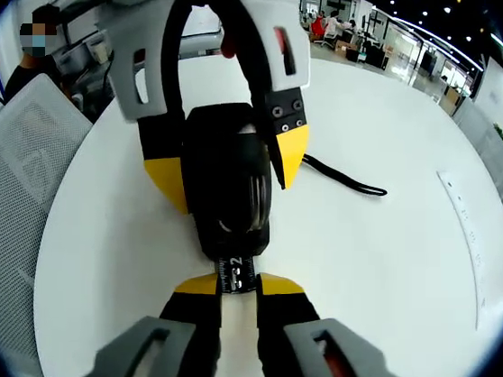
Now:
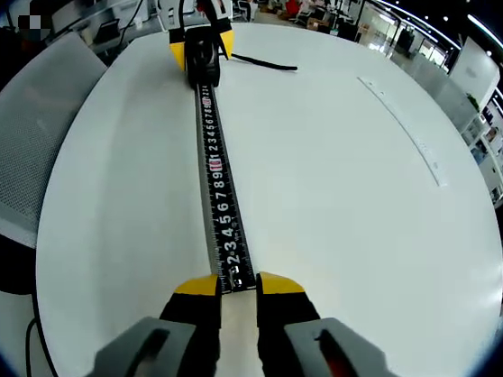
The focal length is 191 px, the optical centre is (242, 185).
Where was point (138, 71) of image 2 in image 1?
[122, 157]
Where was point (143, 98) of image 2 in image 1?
[124, 255]
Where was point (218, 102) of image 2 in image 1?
hidden
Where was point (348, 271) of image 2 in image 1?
out of view
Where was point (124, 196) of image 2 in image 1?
out of view
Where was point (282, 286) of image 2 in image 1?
on the gripper
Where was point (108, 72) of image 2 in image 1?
[89, 138]
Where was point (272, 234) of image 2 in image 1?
out of view
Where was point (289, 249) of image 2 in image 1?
out of view
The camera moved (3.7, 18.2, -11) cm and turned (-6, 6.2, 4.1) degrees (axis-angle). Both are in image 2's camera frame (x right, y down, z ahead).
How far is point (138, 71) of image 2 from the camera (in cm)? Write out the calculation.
Match in image 1: (122, 157)
Lens distortion: too large to triangulate
Depth by eye ~ 28.7 cm
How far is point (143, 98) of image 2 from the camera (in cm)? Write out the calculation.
Match in image 1: (124, 255)
Lens distortion: too large to triangulate
Depth by eye ~ 23.6 cm
